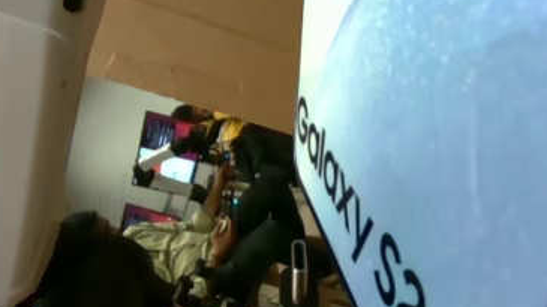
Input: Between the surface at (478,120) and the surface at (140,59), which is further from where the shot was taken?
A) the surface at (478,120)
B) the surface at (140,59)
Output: B
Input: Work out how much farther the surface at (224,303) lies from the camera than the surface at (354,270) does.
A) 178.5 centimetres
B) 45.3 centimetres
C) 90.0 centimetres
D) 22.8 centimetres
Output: A
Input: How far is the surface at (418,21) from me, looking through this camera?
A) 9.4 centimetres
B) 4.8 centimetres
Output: B
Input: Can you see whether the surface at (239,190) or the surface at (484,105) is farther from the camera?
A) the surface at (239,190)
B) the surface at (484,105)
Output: A
